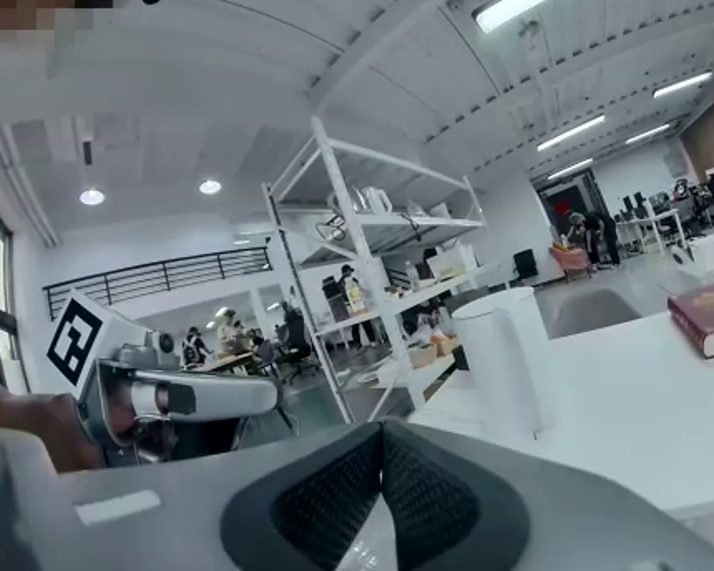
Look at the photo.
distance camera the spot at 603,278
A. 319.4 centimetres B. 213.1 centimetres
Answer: A. 319.4 centimetres
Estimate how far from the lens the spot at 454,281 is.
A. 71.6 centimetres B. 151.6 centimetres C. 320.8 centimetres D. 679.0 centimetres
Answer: B. 151.6 centimetres
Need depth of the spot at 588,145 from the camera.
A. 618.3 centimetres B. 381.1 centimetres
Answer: B. 381.1 centimetres
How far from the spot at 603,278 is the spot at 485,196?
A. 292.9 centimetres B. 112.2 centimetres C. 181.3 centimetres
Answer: A. 292.9 centimetres
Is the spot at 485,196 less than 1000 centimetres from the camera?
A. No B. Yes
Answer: B. Yes
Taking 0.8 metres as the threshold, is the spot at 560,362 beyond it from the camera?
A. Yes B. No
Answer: B. No
